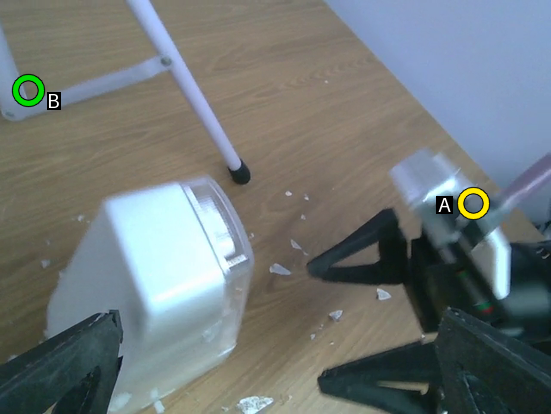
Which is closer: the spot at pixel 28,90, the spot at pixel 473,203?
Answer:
spot at pixel 473,203
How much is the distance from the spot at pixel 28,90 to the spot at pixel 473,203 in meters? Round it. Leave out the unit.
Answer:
0.39
